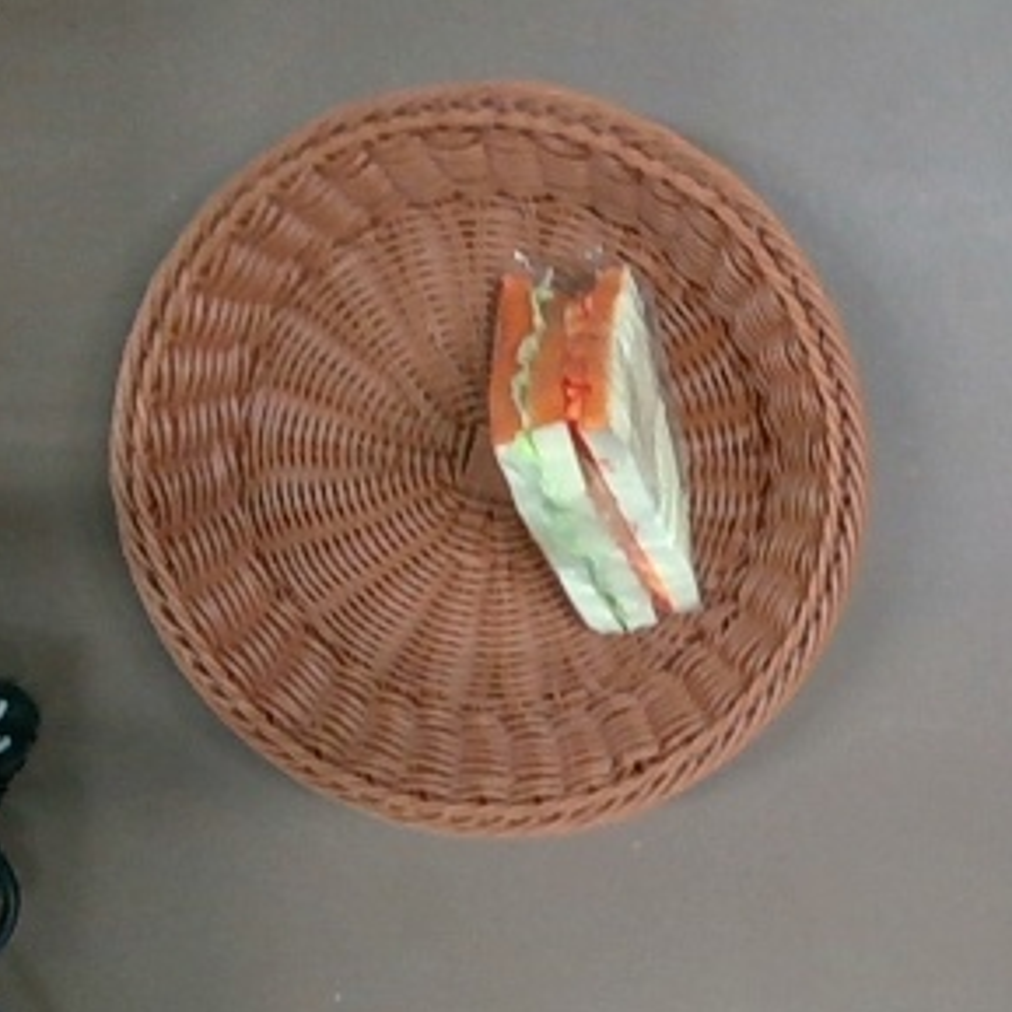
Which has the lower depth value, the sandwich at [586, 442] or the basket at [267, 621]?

The sandwich

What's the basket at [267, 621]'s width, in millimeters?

289 mm

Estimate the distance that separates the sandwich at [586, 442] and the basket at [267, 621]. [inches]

7.2 in

